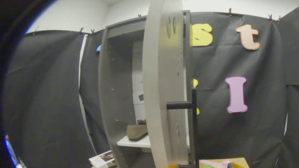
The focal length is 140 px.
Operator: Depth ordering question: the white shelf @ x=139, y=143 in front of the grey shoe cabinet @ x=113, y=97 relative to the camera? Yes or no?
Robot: Yes
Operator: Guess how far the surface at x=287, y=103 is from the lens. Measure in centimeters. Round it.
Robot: 68 centimeters
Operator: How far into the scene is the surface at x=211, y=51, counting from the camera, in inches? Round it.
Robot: 38 inches
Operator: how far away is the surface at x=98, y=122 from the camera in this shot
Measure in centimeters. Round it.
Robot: 120 centimeters
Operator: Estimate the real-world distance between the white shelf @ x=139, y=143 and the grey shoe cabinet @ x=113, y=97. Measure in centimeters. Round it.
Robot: 28 centimeters
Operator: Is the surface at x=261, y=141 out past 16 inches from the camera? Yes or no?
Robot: Yes
